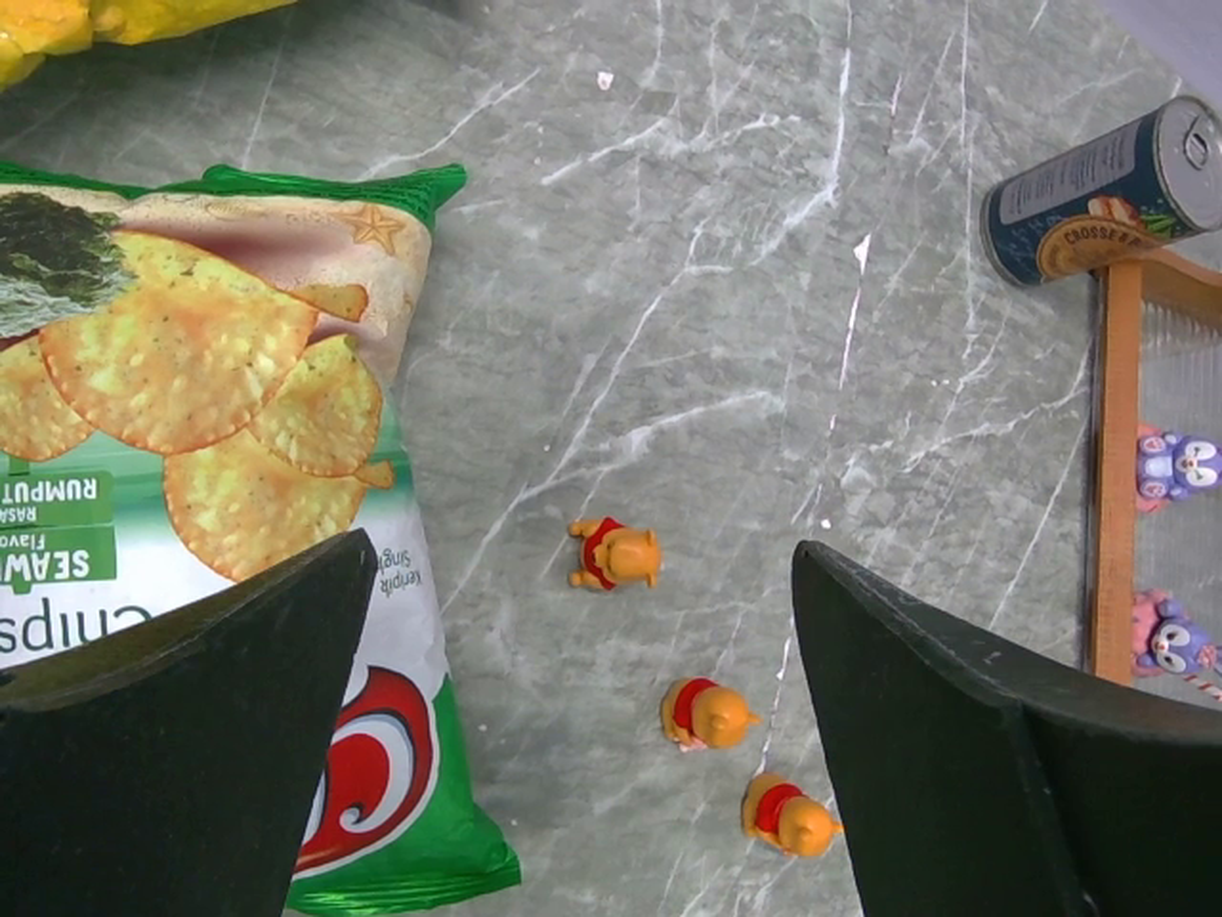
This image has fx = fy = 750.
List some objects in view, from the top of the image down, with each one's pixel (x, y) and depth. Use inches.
dark blue can: [1156, 180], 15.1 in
wooden frame tray: [1167, 279], 20.3 in
green chip bag: [197, 377], 8.2 in
purple toy figurine: [1169, 467], 19.1 in
small orange bear figurine: [611, 553], 12.2 in
purple toy figurine: [1163, 639], 18.0 in
small orange bear figurine: [695, 713], 13.0 in
small orange bear figurine: [776, 812], 13.7 in

